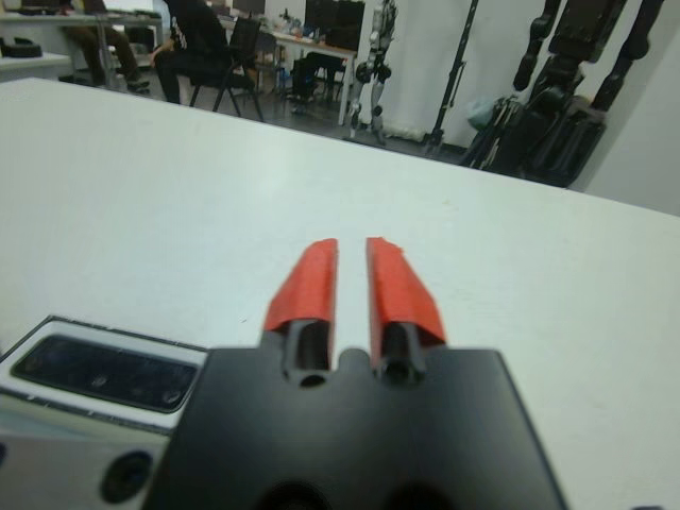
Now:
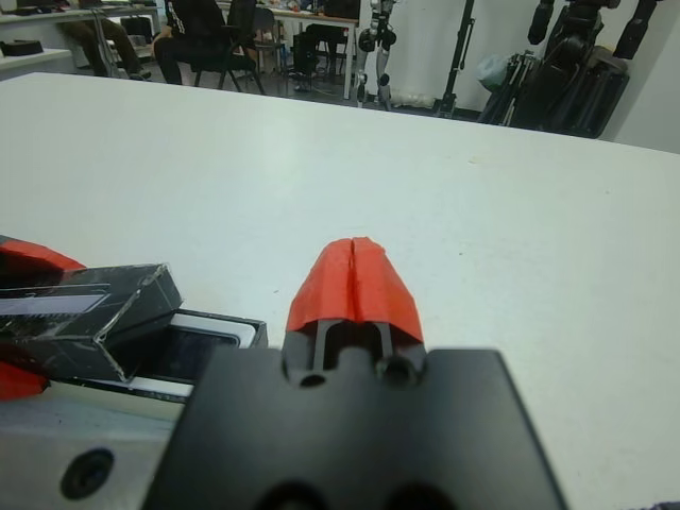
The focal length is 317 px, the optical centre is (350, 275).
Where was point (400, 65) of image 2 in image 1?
[393, 98]
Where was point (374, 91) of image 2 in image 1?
[367, 121]
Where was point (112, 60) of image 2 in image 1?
[111, 65]
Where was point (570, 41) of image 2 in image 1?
[550, 91]
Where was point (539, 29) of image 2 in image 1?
[523, 77]
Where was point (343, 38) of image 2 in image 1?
[342, 68]
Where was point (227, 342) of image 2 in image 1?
[190, 371]
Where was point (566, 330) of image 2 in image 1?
[514, 373]
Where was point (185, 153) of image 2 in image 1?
[172, 174]
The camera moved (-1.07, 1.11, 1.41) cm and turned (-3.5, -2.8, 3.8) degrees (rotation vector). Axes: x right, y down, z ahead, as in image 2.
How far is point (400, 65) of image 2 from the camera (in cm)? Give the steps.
In image 1: (393, 98)
Lens distortion: small
Corrected for the turn = (393, 98) rotated by (3.5, 2.8, -3.8) degrees = (398, 67)
Shift in x = 398 - 400 = -2 px, too small to triangulate
Depth ≈ 276.9 cm
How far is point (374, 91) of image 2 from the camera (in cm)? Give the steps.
In image 1: (367, 121)
Lens distortion: small
Corrected for the turn = (367, 121) rotated by (3.5, 2.8, -3.8) degrees = (372, 94)
Shift in y = 94 - 91 = 3 px, too small to triangulate
Depth ≈ 274.4 cm
